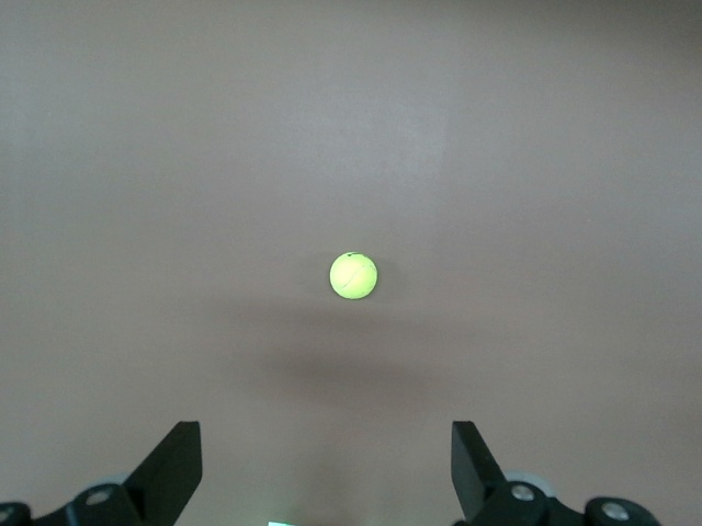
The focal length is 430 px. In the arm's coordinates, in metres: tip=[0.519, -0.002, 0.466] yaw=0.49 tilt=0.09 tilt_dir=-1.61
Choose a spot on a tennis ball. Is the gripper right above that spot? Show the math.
Tennis ball: pixel (354, 273)
Where the gripper would land: (361, 261)
Gap right in the image ≈ -0.009 m
Gap up in the image ≈ -0.015 m
Image right, in the arm's axes = (cos(yaw), sin(yaw)) = (cos(0.49), sin(0.49)) = (0.882, 0.471)
Image up, in the arm's axes = (-sin(yaw), cos(yaw)) = (-0.471, 0.882)
Move = gap right × image right + gap up × image up = -0.009 × (0.882, 0.471) + (-0.015) × (-0.471, 0.882) = (-0.001, -0.017) m
Target = tip + move = (0.519, -0.002) + (-0.001, -0.017) = (0.518, -0.019) m
Length of the move = √((-0.001)² + (-0.017)²) = 0.017 m
Lined up (within 0.02 m)? 0.017 < 0.02, so yes
